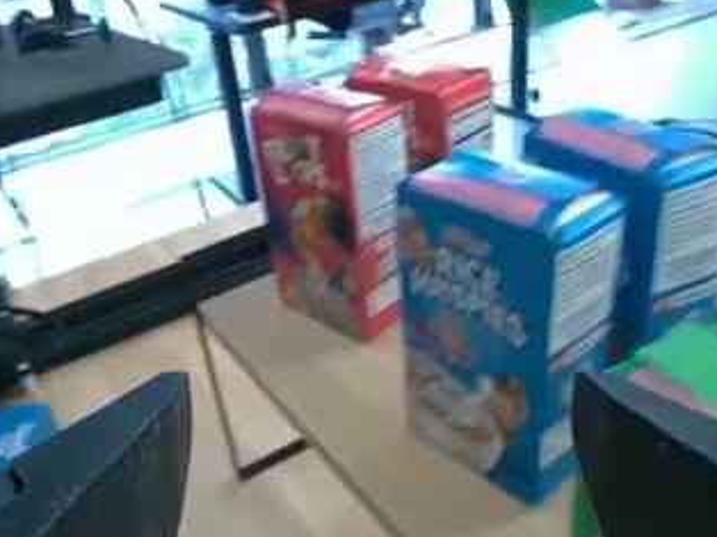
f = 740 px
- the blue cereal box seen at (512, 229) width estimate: 8 cm.
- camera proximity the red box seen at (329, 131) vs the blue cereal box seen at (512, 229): The blue cereal box.
